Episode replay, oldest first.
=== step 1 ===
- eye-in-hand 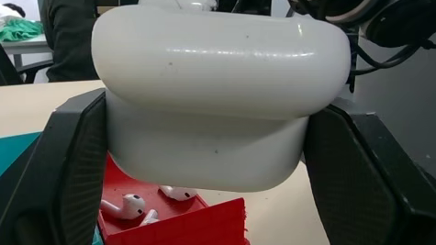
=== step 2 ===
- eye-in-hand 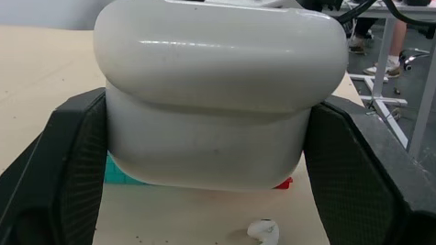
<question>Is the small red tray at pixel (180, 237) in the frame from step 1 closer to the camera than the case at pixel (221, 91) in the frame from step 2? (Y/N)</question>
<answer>N</answer>
